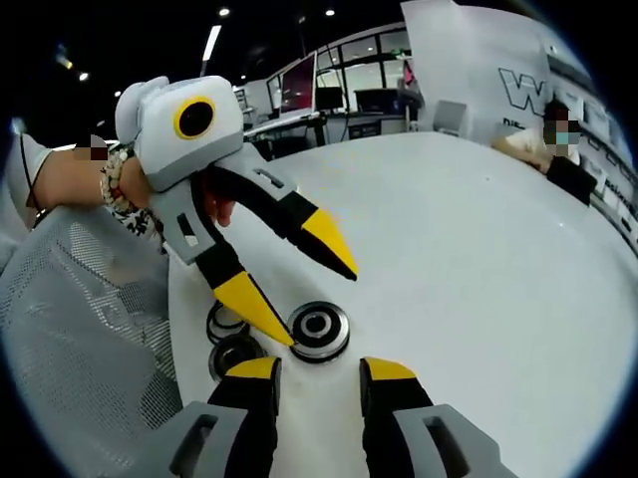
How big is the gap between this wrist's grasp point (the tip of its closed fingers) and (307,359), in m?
0.01

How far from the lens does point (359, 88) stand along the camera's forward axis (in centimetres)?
290.4

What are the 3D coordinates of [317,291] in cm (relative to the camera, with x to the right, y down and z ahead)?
(-0.3, 3.1, 17.9)

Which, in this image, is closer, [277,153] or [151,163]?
[151,163]

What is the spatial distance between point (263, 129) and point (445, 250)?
61.4 centimetres

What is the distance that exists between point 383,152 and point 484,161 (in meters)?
0.34

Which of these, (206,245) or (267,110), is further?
(267,110)

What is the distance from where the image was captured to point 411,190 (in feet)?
1.01

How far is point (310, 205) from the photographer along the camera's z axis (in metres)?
0.14

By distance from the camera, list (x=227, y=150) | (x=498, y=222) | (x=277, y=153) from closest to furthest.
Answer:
(x=227, y=150), (x=498, y=222), (x=277, y=153)

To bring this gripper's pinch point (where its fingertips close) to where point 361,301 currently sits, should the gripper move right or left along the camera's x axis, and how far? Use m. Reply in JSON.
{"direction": "right", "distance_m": 0.028}

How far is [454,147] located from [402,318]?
73.3 centimetres

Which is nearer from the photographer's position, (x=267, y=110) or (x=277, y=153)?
(x=277, y=153)

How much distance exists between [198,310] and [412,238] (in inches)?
9.21

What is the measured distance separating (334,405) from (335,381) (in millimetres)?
17

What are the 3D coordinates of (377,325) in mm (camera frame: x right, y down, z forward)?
(41, 52, 146)

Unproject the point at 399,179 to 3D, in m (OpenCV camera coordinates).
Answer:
(0.142, -0.137, 0.350)

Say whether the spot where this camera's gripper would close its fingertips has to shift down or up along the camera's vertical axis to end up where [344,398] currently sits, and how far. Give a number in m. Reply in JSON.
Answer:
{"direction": "down", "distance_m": 0.027}

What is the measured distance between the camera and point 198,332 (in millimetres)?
156

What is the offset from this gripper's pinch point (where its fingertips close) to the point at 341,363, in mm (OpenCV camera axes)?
(10, 11, 2)

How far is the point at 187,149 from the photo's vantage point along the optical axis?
0.318ft

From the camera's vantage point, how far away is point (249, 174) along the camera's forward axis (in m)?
0.13

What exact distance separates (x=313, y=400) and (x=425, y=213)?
24.9cm

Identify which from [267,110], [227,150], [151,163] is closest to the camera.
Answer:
[151,163]

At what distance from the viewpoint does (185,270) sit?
0.23 m

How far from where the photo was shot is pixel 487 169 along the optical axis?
392 mm

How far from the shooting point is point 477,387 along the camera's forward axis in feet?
0.30
